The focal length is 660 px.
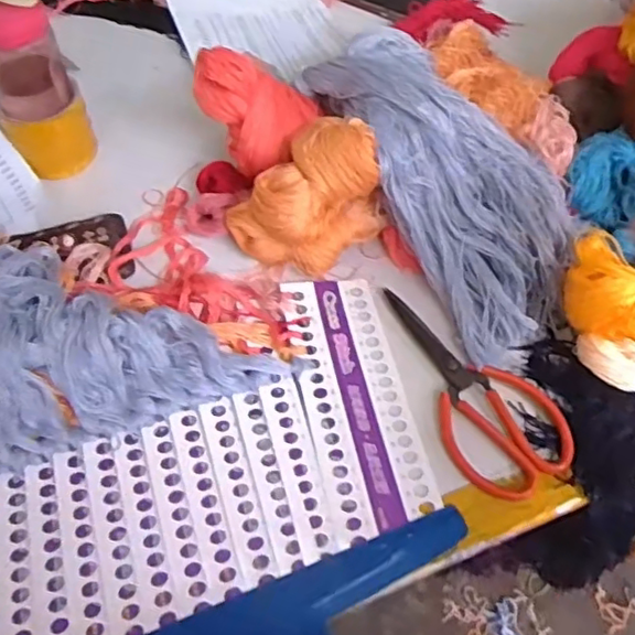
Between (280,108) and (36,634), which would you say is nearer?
(36,634)

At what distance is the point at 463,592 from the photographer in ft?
3.575

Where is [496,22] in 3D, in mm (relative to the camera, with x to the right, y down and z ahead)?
(232, -383, 827)

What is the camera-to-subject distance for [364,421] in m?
0.538

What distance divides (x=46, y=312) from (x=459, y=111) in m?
0.385

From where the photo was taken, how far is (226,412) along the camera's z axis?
0.534m

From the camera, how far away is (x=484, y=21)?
823 millimetres

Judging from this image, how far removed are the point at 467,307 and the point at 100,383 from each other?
31.0 cm

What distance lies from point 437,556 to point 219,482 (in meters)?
0.167

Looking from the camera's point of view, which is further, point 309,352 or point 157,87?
point 157,87

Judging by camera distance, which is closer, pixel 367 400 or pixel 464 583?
pixel 367 400

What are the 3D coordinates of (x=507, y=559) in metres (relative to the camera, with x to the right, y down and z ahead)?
(0.253, 0.320, 0.905)

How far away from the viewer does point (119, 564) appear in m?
0.476

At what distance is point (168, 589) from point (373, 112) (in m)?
0.411

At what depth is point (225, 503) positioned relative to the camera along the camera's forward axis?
0.501 metres

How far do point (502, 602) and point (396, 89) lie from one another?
858 mm

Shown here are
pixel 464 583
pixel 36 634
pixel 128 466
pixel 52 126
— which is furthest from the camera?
pixel 464 583

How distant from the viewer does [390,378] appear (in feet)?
1.843

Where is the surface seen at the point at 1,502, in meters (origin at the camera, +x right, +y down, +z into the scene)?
(-0.233, 0.135, 0.493)

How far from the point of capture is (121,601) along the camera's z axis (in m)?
0.464

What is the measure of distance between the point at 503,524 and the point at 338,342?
19.2cm

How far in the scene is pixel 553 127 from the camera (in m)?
0.621

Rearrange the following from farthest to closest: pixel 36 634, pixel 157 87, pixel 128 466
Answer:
pixel 157 87 > pixel 128 466 > pixel 36 634
